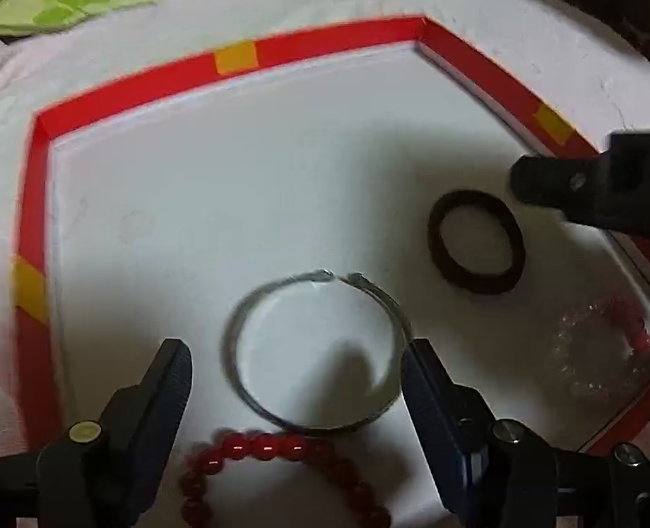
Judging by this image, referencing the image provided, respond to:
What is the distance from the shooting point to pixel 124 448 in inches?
2.74

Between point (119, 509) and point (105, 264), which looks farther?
point (105, 264)

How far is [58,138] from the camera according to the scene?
0.698ft

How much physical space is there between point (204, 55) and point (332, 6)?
7.36 inches

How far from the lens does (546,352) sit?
15.3cm

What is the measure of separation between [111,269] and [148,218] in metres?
0.03

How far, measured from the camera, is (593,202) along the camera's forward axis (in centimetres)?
12.1

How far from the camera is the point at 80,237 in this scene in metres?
0.18

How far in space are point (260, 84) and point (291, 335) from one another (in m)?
0.17

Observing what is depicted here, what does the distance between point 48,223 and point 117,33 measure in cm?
25.0

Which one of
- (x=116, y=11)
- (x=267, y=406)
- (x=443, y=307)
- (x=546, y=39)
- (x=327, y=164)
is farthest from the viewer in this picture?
(x=116, y=11)

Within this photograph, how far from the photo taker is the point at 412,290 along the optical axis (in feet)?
0.55

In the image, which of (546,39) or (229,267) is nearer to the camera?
(229,267)

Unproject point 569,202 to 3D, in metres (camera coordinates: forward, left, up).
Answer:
(0.133, -0.086, 0.020)

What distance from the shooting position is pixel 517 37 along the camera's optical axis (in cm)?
32.8

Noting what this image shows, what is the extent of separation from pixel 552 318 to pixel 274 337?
11.3 cm

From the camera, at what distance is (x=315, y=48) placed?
25.4 centimetres

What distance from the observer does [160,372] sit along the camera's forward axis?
3.72 inches

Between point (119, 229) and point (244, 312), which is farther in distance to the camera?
point (119, 229)

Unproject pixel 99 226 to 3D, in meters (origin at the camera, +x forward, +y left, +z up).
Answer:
(0.183, 0.105, 0.017)

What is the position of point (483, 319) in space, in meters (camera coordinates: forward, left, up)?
(0.161, -0.062, -0.022)

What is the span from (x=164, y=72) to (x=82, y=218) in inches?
3.97

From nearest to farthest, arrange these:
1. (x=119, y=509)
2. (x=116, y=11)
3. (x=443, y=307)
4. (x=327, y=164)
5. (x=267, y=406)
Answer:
(x=119, y=509) → (x=267, y=406) → (x=443, y=307) → (x=327, y=164) → (x=116, y=11)
